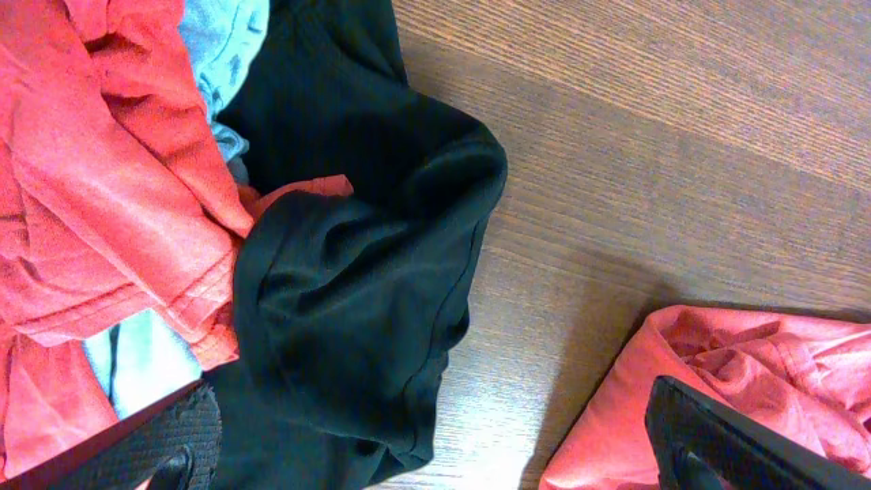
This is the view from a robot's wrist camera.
Lateral offset, tool tip to the black garment at pixel (354, 245)?
(1) left by 3.4 centimeters
(2) right by 3.4 centimeters
1

How far is the black garment at pixel (354, 245) beyond where the jaws currently end, along the gripper axis?
(1) 9.8 centimeters
(2) 5.1 centimeters
1

